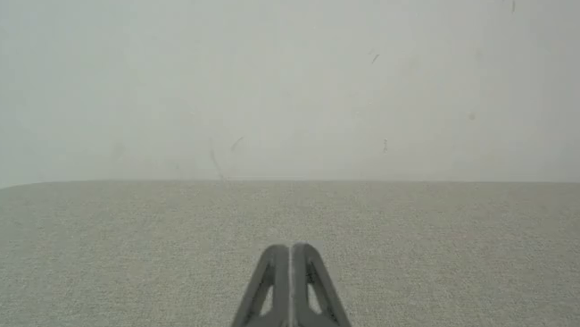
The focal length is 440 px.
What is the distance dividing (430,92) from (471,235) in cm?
32.1

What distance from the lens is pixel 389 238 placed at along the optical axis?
370 millimetres

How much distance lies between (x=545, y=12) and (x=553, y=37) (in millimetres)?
39

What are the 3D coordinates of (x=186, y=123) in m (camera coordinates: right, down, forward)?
(-0.155, -0.058, 0.665)

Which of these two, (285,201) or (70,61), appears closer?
(285,201)

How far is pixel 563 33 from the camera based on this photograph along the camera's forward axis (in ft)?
1.98

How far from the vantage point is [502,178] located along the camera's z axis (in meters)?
0.69

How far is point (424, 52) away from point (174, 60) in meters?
0.35

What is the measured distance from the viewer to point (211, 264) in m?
0.35

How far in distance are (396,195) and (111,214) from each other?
0.29m

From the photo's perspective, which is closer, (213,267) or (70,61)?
(213,267)

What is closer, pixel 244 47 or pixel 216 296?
pixel 216 296

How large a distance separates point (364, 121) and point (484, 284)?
0.38m

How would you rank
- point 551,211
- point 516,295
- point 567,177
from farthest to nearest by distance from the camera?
1. point 567,177
2. point 551,211
3. point 516,295

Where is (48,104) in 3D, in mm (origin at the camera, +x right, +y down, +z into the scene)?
(-353, -85, 655)

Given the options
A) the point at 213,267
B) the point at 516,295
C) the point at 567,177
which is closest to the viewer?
the point at 516,295

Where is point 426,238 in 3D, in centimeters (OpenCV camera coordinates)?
(11.7, 6.4, 36.7)

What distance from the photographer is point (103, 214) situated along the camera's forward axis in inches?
17.58

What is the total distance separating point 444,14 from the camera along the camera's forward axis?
0.60 metres

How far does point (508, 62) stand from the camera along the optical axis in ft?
2.04

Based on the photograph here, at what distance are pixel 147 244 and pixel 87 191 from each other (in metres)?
0.17

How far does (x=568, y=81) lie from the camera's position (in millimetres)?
631

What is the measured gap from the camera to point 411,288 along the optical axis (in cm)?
31.0
